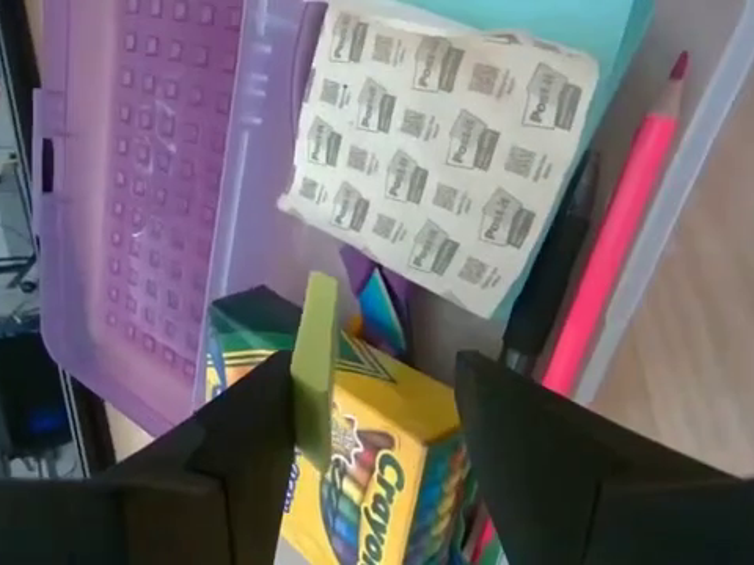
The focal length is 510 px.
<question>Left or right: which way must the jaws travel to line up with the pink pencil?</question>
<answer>right</answer>
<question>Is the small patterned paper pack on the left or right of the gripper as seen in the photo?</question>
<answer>right</answer>
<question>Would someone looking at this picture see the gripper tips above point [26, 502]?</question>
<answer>yes</answer>
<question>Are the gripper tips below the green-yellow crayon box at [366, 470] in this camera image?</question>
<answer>no</answer>
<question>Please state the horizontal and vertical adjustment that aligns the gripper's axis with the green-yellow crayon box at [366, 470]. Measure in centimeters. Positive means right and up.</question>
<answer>(-0.1, -4.1)</answer>
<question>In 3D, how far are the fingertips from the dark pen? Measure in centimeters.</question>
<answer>5.7</answer>
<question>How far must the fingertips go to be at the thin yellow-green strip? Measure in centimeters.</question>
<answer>2.1</answer>
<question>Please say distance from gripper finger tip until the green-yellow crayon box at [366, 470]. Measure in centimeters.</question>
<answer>4.5</answer>
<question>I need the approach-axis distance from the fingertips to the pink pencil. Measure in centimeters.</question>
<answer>2.3</answer>
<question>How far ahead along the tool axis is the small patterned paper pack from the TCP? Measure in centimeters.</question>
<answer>3.2</answer>
